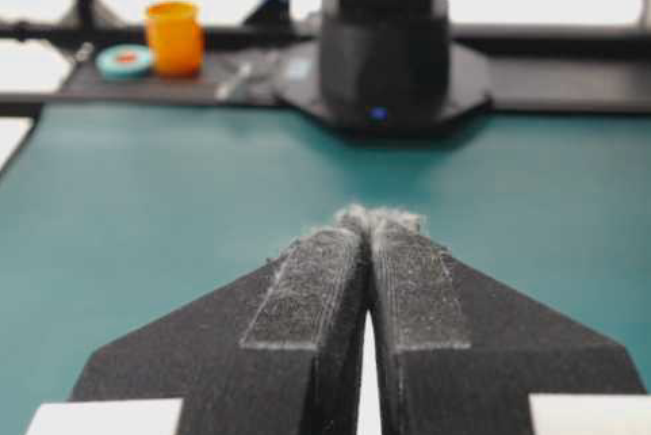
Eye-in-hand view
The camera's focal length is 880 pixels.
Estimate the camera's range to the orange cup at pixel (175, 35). 91.3 cm
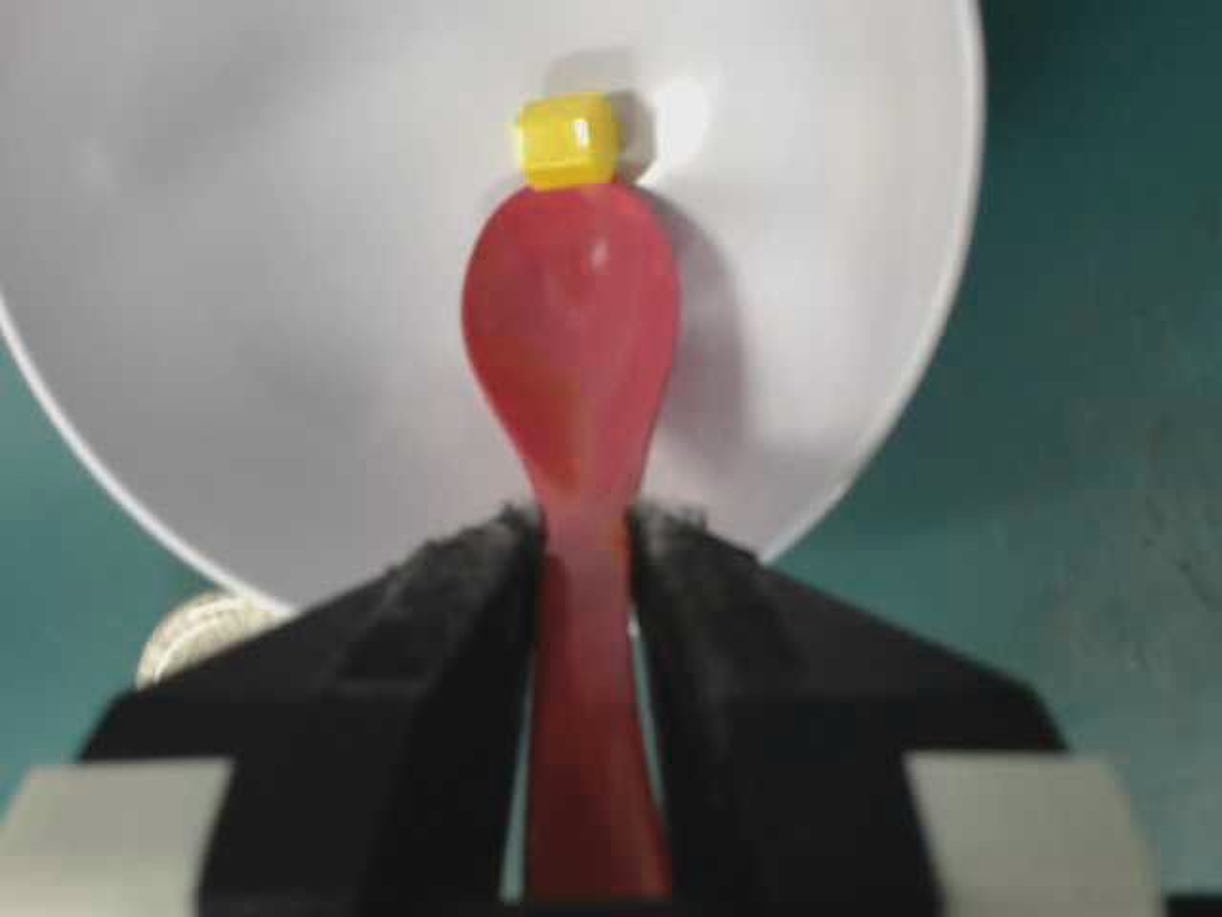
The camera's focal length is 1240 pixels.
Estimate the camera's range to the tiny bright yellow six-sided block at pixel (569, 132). 21.2 cm
